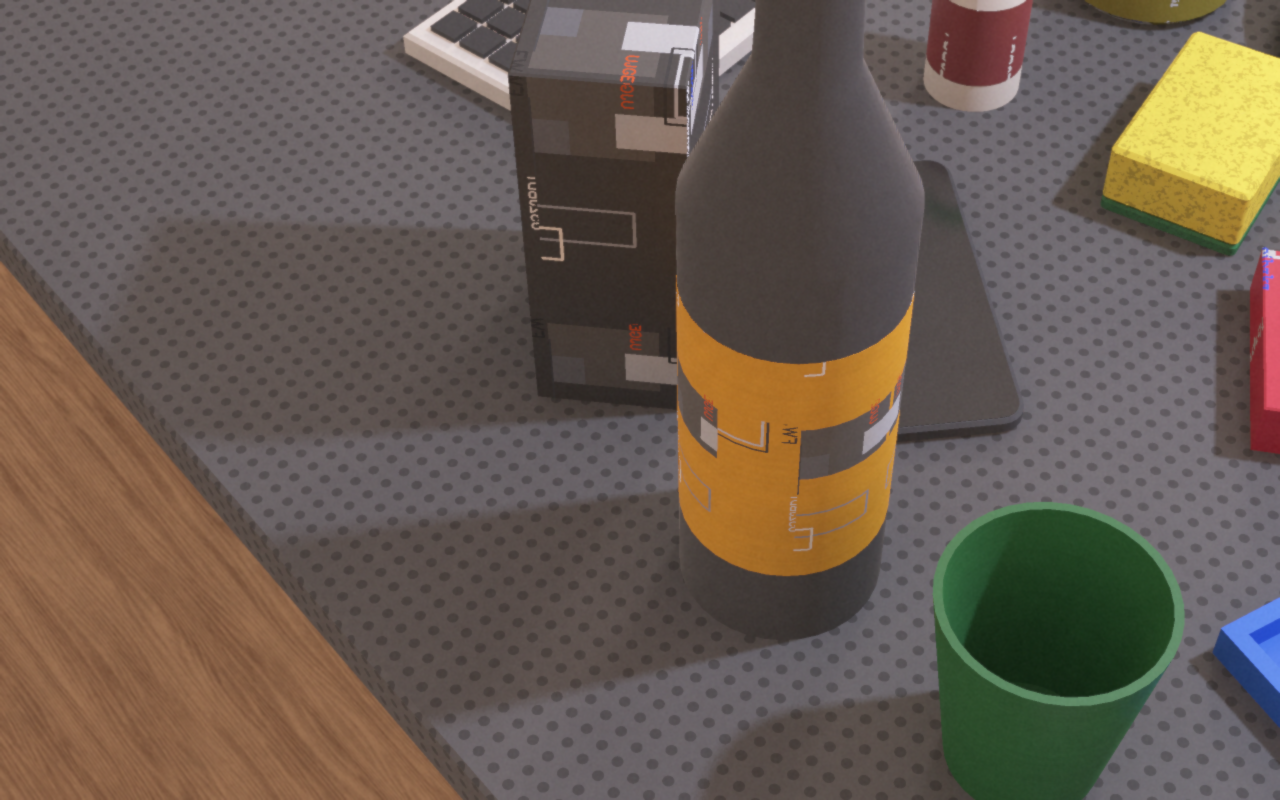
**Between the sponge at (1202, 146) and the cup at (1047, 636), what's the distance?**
Between the sponge at (1202, 146) and the cup at (1047, 636), the distance is 266 millimetres.

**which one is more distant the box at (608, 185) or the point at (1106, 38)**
Between the box at (608, 185) and the point at (1106, 38), the greater distance from the camera belongs to the point at (1106, 38).

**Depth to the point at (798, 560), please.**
Measured from the camera, the point at (798, 560) is 661 millimetres away.

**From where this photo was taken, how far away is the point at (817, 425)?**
The point at (817, 425) has a depth from the camera of 607 millimetres.

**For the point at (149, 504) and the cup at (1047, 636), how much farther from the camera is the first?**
Relative to the cup at (1047, 636), the point at (149, 504) is further back by 1295 millimetres.

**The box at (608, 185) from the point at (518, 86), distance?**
distance from the box at (608, 185) to the point at (518, 86) is roughly 52 millimetres

